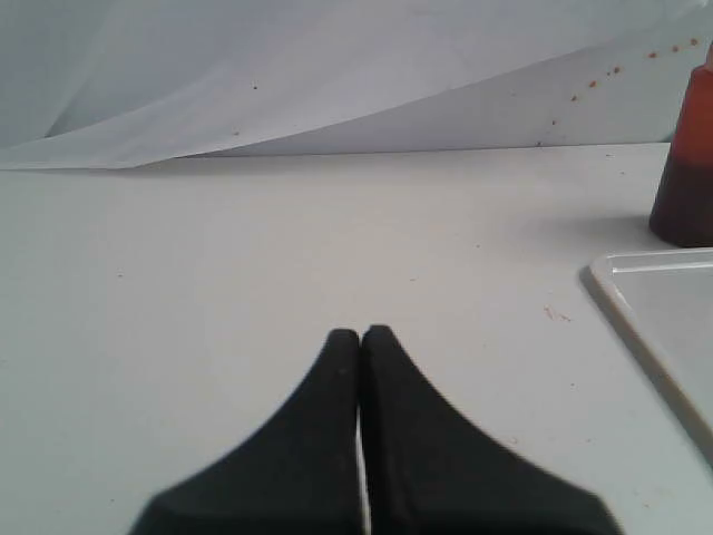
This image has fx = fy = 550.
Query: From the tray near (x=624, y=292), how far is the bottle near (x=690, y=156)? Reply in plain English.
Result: A string stretched from the tray near (x=624, y=292) to the bottle near (x=690, y=156) would measure 14.1 centimetres.
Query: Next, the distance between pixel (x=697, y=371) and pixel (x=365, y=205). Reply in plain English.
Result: Pixel (x=697, y=371) and pixel (x=365, y=205) sit about 32.3 centimetres from each other.
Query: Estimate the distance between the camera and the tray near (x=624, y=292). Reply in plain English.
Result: From the lens, the tray near (x=624, y=292) is about 43.6 centimetres away.
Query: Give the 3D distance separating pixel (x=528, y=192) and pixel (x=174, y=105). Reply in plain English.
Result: From pixel (x=528, y=192) to pixel (x=174, y=105) it is 39.5 centimetres.
